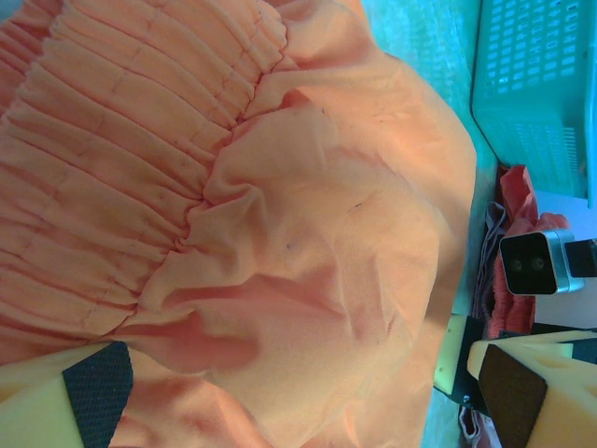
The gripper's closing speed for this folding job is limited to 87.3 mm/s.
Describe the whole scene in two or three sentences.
A wrinkled piece of orange clothing with a gathered elastic band fills most of the view, seen close up between two dark-tipped gripper fingers. To the right are part of a turquoise plastic basket, some red cloth and a small camera-like device with a dark front. A turquoise surface shows around the edge of the garment.
Compute the depth of the point at (25, 21) in camera coordinates. Roughly is fine.
roughly 8 centimetres
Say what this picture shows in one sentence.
A gripper's view of a crumpled garment with a stretchy gathered band, with a plastic basket and other cloth off to the side.
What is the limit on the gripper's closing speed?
87.3 mm/s
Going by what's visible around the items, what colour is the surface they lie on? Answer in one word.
Turquoise
Is the gathered waistband @ (121, 168) further away from the camera than the point at (397, 225)? True or false?
false
